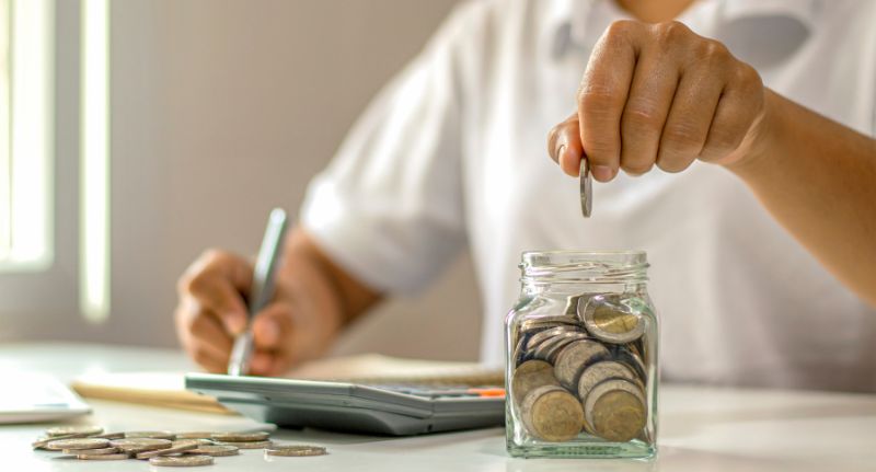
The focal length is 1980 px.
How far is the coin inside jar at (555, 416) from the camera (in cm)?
79.6
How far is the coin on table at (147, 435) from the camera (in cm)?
86.8
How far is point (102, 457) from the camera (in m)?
0.81
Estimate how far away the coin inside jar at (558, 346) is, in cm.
79.4
